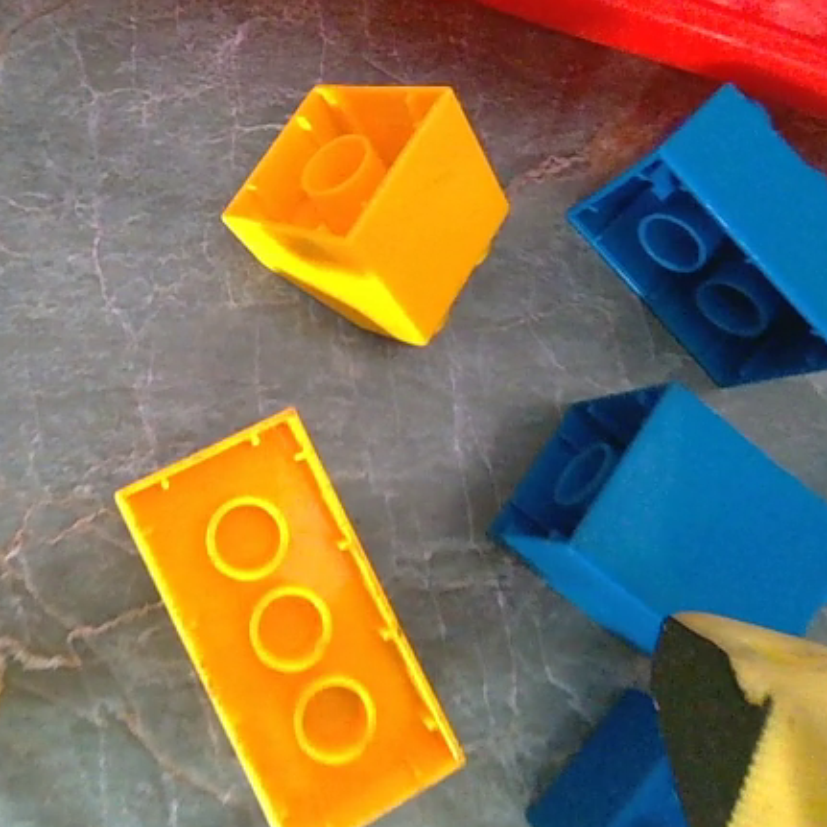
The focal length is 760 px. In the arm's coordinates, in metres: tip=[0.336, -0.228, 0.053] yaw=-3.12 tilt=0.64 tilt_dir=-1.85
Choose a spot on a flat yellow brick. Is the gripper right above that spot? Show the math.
Flat yellow brick: at (286, 645)
Where the gripper would land: (280, 621)
Offset right in the picture ≈ 0.001 m
Offset up in the picture ≈ -0.003 m
Picture right, in the arm's axes = (cos(yaw), sin(yaw)) = (cos(-3.12), sin(-3.12)) = (-1.000, -0.022)
Picture up, in the arm's axes = (-sin(yaw), cos(yaw)) = (0.022, -1.000)
Move = offset right × picture right + offset up × picture up = 0.001 × (-1.000, -0.022) + (-0.003) × (0.022, -1.000) = (-0.001, 0.003) m
New position = tip + move = (0.336, -0.228) + (-0.001, 0.003) = (0.335, -0.225) m
Distance to move = √((-0.001)² + 0.003²) = 0.003 m
Lined up (within 0.02 m)? 0.003 < 0.02, so yes
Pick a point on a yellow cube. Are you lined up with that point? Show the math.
Yellow cube: at (369, 206)
Where the gripper would land: (280, 621)
Offset right in the picture ≈ 0.011 m
Offset up in the picture ≈ 0.063 m
Picture right, in the arm's axes = (cos(yaw), sin(yaw)) = (cos(-3.12), sin(-3.12)) = (-1.000, -0.022)
Picture up, in the arm's axes = (-sin(yaw), cos(yaw)) = (0.022, -1.000)
Move = offset right × picture right + offset up × picture up = 0.011 × (-1.000, -0.022) + 0.063 × (0.022, -1.000) = (-0.010, -0.063) m
New position = tip + move = (0.336, -0.228) + (-0.010, -0.063) = (0.326, -0.291) m
Distance to move = √((-0.010)² + (-0.063)²) = 0.064 m
Lined up (within 0.02 m)? 0.064 ≥ 0.02, so no
